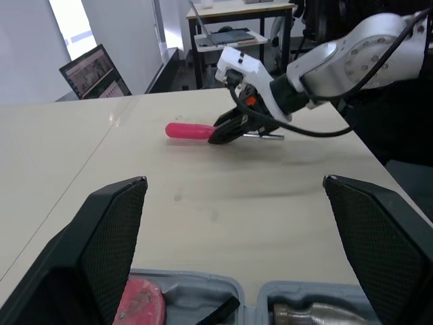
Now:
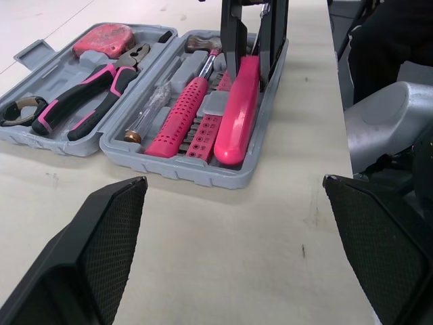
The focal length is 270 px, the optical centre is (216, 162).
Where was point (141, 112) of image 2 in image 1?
out of view
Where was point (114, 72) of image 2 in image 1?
out of view
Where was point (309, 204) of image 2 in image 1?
out of view
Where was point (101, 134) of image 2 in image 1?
out of view
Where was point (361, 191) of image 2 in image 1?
on the gripper
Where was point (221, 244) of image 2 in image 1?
out of view
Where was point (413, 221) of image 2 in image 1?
on the gripper
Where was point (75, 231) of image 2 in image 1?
on the gripper
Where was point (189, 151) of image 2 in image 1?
out of view
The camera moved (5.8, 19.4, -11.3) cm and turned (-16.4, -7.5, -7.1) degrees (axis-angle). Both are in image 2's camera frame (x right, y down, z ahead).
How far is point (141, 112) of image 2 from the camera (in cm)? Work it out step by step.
In image 1: out of view, so can't triangulate
Depth ≈ 21.6 cm
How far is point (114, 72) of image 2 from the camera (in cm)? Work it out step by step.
In image 1: out of view, so can't triangulate
Depth ≈ 25.8 cm
